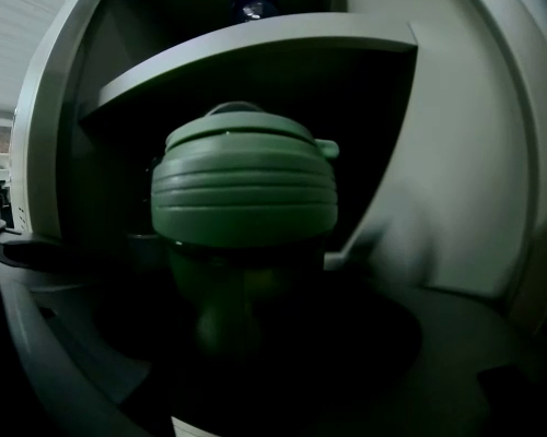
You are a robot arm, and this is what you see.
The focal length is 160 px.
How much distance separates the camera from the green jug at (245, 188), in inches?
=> I'd estimate 2.3 inches.
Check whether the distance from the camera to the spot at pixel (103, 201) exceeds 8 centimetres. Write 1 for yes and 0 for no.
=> 1
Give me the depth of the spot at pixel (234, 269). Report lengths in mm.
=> It's 68 millimetres away.
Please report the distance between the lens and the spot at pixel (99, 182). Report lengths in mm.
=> 121 millimetres or so.
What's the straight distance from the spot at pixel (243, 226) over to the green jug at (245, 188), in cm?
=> Roughly 1.4 centimetres.
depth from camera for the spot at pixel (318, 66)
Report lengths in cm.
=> Its depth is about 8.3 centimetres.
